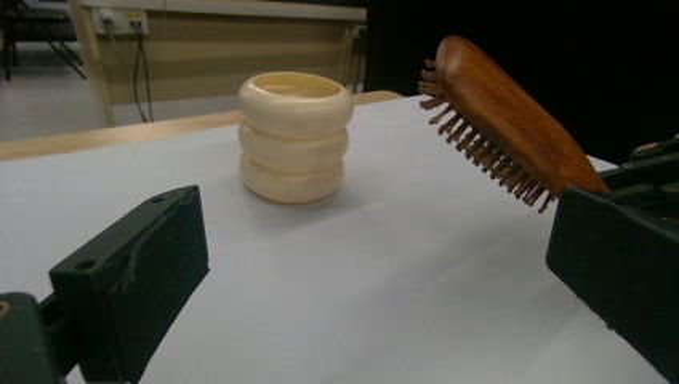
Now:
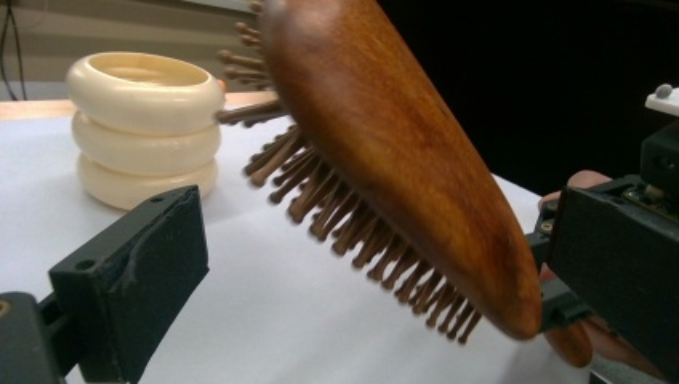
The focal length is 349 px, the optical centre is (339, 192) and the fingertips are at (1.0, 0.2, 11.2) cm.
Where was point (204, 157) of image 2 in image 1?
[337, 156]
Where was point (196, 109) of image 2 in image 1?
[335, 116]
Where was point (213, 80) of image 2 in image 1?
[345, 90]
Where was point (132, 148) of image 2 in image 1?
[285, 150]
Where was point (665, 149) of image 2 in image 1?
out of view
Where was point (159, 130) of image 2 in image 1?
[307, 134]
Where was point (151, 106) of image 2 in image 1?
[301, 115]
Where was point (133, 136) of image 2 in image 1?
[286, 141]
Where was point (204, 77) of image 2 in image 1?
[335, 88]
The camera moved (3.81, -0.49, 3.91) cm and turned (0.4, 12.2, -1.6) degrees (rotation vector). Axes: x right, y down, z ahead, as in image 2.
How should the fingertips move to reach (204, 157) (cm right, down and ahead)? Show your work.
In image 1: (337, 156)
Lens distortion: small
Corrected for the turn = (337, 156) rotated by (-0.4, -12.2, 1.6) degrees = (262, 157)
Shift in x = 262 - 204 = 58 px
Pixels from centre = 262 - 339 = -77 px
Depth = (focal length * move right - pixels from centre * move ahead) / shift = (349 * 3.81 - (-77) * 3.91) / 58 = (1329.69 - (-301.07)) / 58 = 1630.76 / 58 = 28.1 cm
Right of the camera = (x - centre x) * depth / focal length = (204 - 339) * 28.1 / 349 = -10.9 cm
Down from the camera = (y - centre y) * depth / focal length = (157 - 192) * 28.1 / 349 = -2.8 cm
Offset = (right, down, depth) - fingertips = (-10.9, -2.8, 28.1) - (1.0, 0.2, 11.2) = (-11.9, -3.0, 16.9) cm
If I closed now, would that point be between the fingertips? no
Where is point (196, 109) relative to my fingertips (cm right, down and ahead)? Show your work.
In image 1: (335, 116)
Lens distortion: small
Corrected for the turn = (335, 116) rotated by (-0.4, -12.2, 1.6) degrees = (262, 116)
Shift in x = 262 - 196 = 66 px
Pixels from centre = 262 - 339 = -77 px
Depth = (focal length * move right - pixels from centre * move ahead) / shift = (349 * 3.81 - (-77) * 3.91) / 66 = (1329.69 - (-301.07)) / 66 = 1630.76 / 66 = 24.7 cm
Right of the camera = (x - centre x) * depth / focal length = (196 - 339) * 24.7 / 349 = -10.1 cm
Down from the camera = (y - centre y) * depth / focal length = (109 - 192) * 24.7 / 349 = -5.9 cm
Offset = (right, down, depth) - fingertips = (-10.1, -5.9, 24.7) - (1.0, 0.2, 11.2) = (-11.1, -6.1, 13.5) cm
If I closed now, would that point be between the fingertips? no
